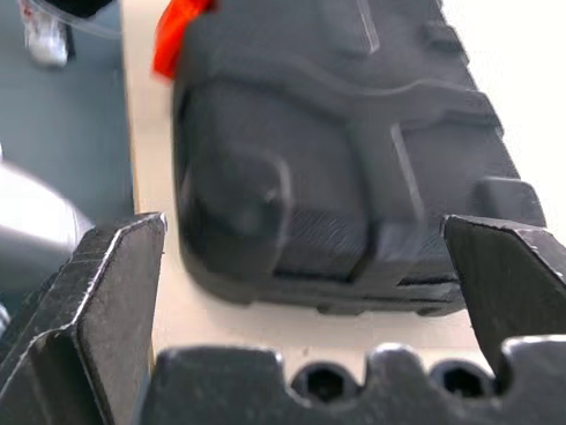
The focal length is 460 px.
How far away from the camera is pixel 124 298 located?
74 mm

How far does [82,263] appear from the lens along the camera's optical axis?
0.070 metres

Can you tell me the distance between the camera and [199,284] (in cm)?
19.2

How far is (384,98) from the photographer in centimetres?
20.5

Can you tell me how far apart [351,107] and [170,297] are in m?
0.110

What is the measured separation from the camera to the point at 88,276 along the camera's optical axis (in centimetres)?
6.7

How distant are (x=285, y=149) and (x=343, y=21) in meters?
0.090

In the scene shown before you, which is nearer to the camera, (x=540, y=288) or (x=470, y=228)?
(x=540, y=288)

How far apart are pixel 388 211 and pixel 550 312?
4.18 inches

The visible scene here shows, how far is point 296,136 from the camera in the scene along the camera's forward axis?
0.183 meters

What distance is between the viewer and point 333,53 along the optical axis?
0.212 metres

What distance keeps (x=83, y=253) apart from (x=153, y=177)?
151mm

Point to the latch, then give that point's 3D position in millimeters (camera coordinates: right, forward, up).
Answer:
[179,23], at (-47, 211, 87)

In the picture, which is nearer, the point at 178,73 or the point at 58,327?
the point at 58,327

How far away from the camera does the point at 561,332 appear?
6.7cm

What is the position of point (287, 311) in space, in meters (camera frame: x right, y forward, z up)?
(0.002, 0.194, -0.042)

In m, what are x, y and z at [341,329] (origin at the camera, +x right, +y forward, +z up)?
(0.025, 0.195, -0.050)
